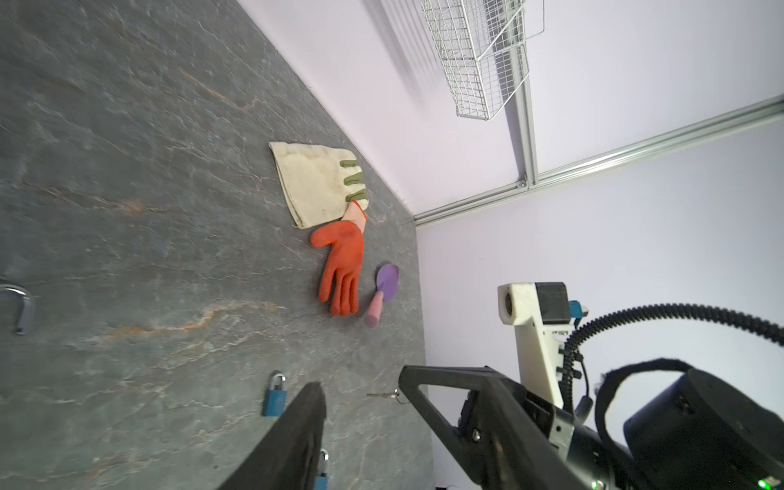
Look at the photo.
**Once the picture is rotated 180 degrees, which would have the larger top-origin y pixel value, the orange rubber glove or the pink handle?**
the orange rubber glove

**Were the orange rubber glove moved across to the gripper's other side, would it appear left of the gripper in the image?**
no

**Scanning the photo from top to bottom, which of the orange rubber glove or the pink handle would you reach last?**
the pink handle

